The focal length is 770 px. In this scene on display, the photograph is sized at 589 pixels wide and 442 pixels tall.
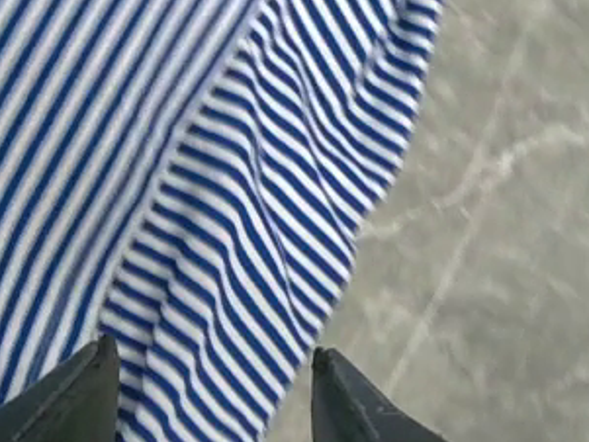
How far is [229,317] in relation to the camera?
13.03 inches

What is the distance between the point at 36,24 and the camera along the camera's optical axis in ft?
0.903

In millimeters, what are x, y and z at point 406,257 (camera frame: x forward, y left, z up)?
(447, -64, -21)

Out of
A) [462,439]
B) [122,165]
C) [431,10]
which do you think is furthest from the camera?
[462,439]

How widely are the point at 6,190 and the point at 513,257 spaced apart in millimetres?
355

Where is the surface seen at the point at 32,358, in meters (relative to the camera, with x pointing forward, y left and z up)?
(0.282, 0.100, -0.052)

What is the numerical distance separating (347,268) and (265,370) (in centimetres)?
7.0

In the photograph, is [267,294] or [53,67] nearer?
[53,67]

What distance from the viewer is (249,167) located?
0.337m

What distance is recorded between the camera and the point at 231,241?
0.331 metres

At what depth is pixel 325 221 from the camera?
0.379 meters

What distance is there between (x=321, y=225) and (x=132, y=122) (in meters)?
0.115

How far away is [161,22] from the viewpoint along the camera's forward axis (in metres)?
0.306

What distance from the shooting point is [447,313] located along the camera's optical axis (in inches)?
18.65

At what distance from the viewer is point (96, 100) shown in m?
0.294

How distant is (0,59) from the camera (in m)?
0.269

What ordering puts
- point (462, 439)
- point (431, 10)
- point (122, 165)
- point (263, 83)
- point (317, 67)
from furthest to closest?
point (462, 439)
point (431, 10)
point (317, 67)
point (263, 83)
point (122, 165)

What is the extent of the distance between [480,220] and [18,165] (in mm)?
310

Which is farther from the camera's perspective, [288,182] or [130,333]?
[288,182]

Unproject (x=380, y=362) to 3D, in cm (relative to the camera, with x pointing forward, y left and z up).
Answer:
(43.3, -4.8, -8.0)

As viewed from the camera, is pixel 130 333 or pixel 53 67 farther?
pixel 130 333

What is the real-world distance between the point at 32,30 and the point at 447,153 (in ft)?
0.892

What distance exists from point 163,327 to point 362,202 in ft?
0.445
